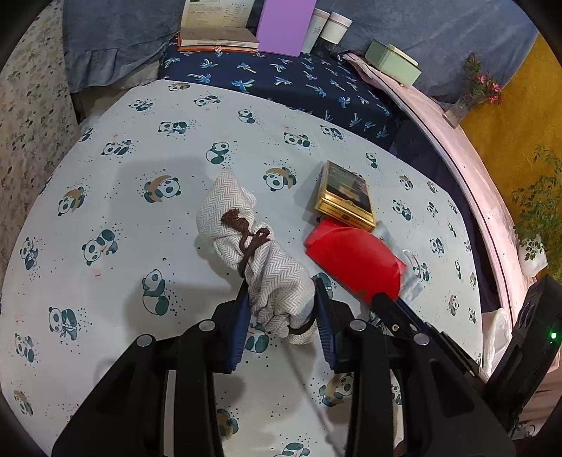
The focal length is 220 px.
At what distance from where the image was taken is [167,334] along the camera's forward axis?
12.1cm

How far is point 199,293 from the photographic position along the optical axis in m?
0.143

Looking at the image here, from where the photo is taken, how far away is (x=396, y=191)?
10.97 inches

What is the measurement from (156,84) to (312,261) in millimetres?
345

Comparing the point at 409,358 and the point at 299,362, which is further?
the point at 299,362

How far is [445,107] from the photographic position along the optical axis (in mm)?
819

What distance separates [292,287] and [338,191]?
0.127 meters

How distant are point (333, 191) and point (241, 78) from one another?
1.081ft

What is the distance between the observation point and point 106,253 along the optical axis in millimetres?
128

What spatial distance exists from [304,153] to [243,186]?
95 millimetres

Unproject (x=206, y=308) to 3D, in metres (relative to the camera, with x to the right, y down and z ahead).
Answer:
(-0.053, 0.057, 0.139)

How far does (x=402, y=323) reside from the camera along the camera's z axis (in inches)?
4.84

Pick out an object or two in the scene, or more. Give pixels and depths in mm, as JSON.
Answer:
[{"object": "herringbone pouch", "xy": [246, 239], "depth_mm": 104}, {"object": "panda-print desk", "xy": [105, 218], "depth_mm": 139}]

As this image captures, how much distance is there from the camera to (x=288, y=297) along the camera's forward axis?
0.327 feet

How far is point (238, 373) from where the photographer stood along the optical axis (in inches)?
4.88

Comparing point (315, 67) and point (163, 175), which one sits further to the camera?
point (315, 67)

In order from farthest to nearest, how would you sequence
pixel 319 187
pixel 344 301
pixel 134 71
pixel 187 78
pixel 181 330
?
pixel 134 71 > pixel 187 78 > pixel 319 187 > pixel 344 301 > pixel 181 330

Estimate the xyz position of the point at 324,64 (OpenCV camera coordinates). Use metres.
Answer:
(0.143, -0.553, 0.570)
